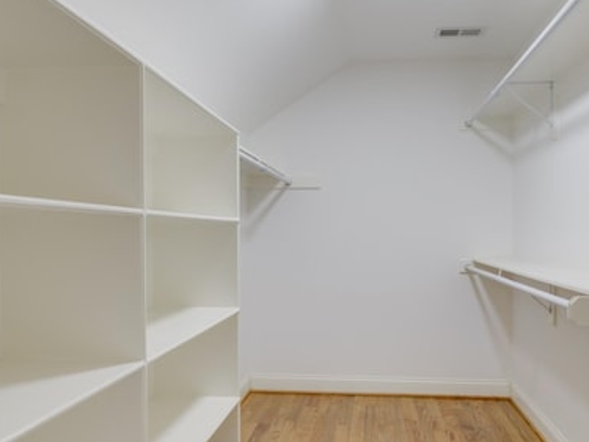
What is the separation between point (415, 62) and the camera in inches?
115

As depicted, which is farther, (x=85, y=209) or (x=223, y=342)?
(x=223, y=342)

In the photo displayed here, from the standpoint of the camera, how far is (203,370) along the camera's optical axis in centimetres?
186

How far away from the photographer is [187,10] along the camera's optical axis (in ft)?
5.28

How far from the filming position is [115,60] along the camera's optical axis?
111cm

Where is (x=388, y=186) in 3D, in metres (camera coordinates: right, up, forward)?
(0.68, 0.24, 2.97)

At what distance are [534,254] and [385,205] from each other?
40.5 inches

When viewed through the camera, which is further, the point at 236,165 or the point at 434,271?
the point at 434,271

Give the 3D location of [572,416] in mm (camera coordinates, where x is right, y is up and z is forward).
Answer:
(1354, -951, 1900)

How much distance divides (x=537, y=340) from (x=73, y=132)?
2.46 metres

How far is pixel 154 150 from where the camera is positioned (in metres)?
1.93

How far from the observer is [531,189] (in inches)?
96.8

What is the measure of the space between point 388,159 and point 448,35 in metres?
0.88

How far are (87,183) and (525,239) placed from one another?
2.41 meters

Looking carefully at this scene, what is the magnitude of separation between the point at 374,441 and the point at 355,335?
790 mm

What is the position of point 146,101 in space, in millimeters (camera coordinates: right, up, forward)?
(-426, 358, 1401)

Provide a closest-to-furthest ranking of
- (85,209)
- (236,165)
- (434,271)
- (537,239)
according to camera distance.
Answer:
(85,209) → (236,165) → (537,239) → (434,271)

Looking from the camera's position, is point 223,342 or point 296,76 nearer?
point 223,342

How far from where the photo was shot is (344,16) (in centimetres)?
235

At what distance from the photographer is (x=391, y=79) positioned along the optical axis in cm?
296

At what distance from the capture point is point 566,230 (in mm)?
2018

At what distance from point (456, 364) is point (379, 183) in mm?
1369

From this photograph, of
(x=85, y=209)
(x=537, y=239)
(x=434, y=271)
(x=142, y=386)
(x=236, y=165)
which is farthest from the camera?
(x=434, y=271)
